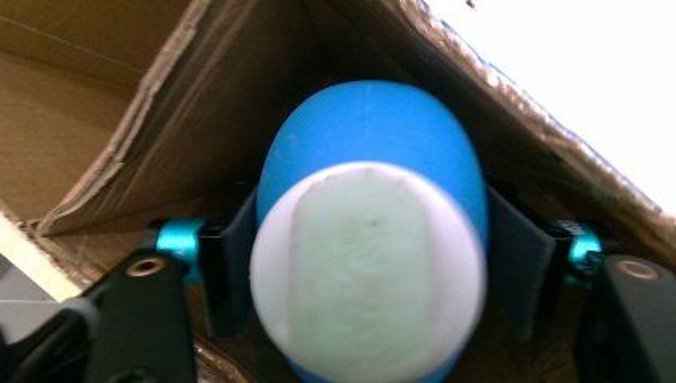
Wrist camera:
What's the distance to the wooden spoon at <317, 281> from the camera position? I don't see a wooden spoon.
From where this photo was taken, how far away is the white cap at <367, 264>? 66 millimeters.
